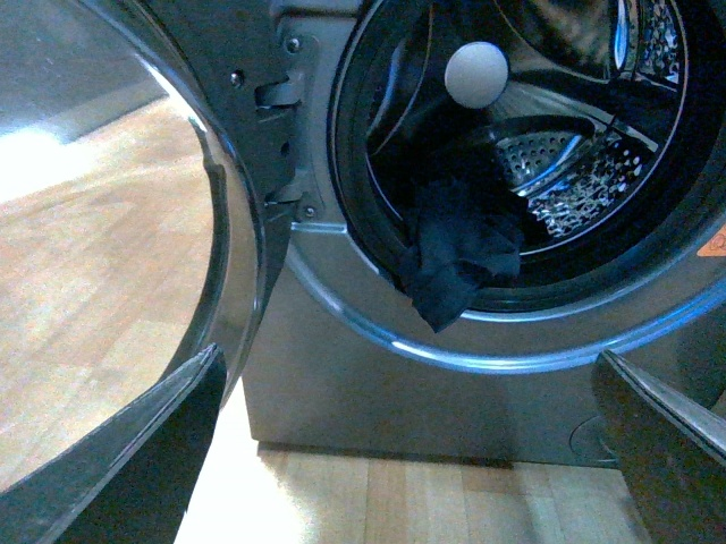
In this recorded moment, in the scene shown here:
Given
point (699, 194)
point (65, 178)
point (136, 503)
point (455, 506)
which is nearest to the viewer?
point (136, 503)

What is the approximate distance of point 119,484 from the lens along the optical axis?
0.210 feet

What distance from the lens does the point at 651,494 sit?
3.18 inches

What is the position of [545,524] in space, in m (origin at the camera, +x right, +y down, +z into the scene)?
(0.233, 0.313, 0.571)

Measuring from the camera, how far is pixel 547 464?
2.100 feet

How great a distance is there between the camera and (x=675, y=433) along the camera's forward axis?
7.5cm

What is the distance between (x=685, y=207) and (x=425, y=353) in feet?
0.986

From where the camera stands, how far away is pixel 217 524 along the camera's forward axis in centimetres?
56.2

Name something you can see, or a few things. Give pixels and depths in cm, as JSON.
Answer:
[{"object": "floor", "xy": [397, 499], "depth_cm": 59.5}]

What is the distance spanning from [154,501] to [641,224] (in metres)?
0.550

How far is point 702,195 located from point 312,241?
382mm

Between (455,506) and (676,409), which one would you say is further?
(455,506)

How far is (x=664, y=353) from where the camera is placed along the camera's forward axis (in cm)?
53.4

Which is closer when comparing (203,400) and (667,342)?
(203,400)

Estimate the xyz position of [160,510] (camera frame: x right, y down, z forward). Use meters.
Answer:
(-0.034, 0.039, 0.076)

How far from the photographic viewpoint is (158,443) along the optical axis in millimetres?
73

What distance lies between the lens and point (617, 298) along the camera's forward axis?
0.468m

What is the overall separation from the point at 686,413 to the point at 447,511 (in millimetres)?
583
